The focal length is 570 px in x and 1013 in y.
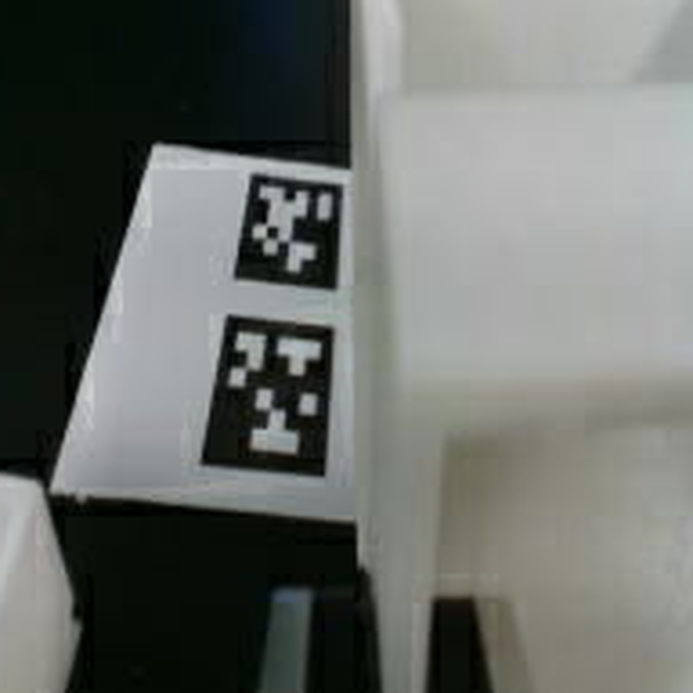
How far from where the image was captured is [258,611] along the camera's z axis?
0.194m

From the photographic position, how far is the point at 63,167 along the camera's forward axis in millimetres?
293

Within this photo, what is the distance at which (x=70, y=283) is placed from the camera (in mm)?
258

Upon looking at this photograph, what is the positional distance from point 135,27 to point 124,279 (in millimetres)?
143

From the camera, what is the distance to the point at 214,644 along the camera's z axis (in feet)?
0.621

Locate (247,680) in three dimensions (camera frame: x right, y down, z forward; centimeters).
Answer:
(-3.2, 6.0, 18.5)

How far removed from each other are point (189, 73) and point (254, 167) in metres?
0.069

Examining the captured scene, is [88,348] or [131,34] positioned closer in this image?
[88,348]

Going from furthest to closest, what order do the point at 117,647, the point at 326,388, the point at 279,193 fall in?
the point at 279,193
the point at 326,388
the point at 117,647

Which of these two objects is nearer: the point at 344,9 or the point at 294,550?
the point at 294,550

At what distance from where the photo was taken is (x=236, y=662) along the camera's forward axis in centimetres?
18.7

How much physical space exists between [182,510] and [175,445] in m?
0.018

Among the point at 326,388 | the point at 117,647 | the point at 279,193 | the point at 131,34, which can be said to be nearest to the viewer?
the point at 117,647

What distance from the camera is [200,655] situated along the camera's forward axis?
0.188 m

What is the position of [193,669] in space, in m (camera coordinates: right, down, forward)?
(-0.049, 0.058, 0.185)

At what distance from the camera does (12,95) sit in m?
0.320

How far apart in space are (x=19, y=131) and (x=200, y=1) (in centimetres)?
12.3

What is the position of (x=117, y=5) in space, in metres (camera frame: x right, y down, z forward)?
(-0.148, -0.124, 0.372)

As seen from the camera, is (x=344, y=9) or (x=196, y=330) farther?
(x=344, y=9)

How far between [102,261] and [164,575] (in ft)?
0.346

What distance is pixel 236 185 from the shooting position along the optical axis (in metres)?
0.294

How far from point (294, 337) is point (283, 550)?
0.062 meters

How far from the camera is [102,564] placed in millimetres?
199
